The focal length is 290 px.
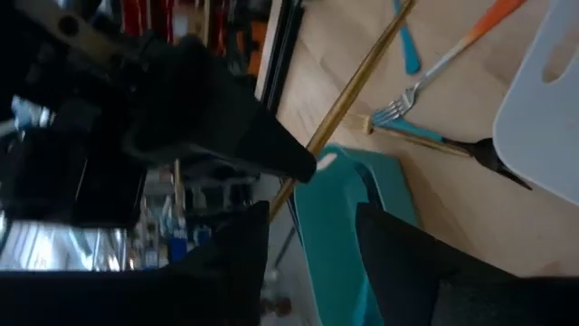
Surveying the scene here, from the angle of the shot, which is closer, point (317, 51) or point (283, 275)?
point (317, 51)

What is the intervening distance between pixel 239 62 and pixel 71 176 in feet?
9.174

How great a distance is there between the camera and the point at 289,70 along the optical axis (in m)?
0.613

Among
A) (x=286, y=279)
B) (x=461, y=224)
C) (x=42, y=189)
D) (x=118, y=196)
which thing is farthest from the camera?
(x=286, y=279)

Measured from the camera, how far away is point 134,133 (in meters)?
0.119

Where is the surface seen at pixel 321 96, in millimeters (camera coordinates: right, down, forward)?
(51, -116, 492)

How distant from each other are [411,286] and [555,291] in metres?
0.036

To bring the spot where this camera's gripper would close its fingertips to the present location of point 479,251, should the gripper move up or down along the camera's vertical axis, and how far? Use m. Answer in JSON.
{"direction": "down", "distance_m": 0.053}

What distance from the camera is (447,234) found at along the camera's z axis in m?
0.276

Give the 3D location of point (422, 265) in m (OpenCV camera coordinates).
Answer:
(0.029, 0.022, 0.064)

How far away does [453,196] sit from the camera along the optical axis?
0.268m

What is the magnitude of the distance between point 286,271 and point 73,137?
10.459ft

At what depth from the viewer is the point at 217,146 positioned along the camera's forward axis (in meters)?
0.131

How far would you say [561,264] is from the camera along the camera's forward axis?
7.67 inches

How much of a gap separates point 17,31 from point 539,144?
226 mm

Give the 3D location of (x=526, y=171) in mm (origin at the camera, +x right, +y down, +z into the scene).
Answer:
(116, 3, 143)

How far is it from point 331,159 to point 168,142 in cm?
26.1

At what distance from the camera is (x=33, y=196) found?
12.9 centimetres

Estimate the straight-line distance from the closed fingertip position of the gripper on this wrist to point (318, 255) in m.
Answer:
0.296

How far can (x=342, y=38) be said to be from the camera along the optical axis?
0.426 m

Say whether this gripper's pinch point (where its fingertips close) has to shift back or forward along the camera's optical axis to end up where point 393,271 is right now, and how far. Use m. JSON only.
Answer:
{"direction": "back", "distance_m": 0.033}

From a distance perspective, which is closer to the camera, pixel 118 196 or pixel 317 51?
pixel 118 196

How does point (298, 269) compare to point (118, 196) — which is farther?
point (298, 269)

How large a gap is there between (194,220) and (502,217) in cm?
412.3

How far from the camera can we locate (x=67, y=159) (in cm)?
13.4

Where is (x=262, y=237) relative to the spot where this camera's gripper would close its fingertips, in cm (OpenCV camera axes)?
(-1.8, 0.2, -2.4)

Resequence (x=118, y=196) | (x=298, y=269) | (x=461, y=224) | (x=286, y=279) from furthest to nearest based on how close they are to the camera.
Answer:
1. (x=286, y=279)
2. (x=298, y=269)
3. (x=461, y=224)
4. (x=118, y=196)
